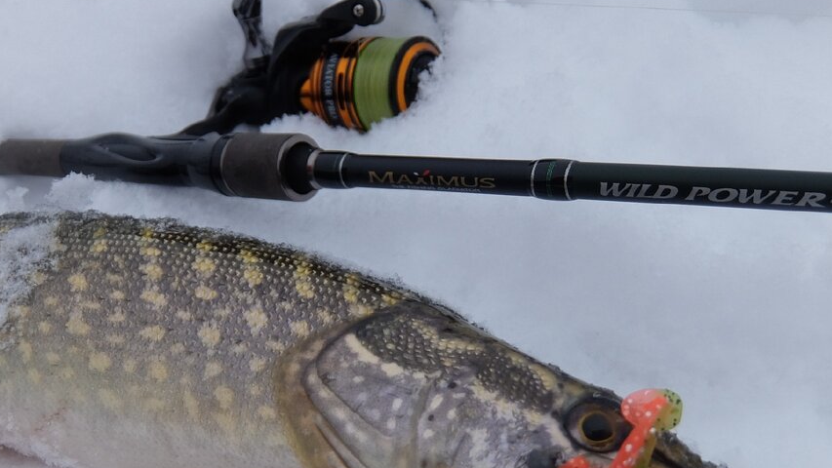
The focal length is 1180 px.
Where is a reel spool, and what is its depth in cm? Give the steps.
Location: (366, 79)
Edges: (301, 104), (439, 50)
Span in pixels = sqrt((439 - 301)^2 + (104 - 50)^2) = 148 px
Physical span: about 6.0 cm
Depth = focal length * physical span / span in pixels = 1180 * 6.0 / 148 = 47.8 cm
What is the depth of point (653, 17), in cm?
48.3
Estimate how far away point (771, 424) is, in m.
0.374
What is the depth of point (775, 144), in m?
0.436
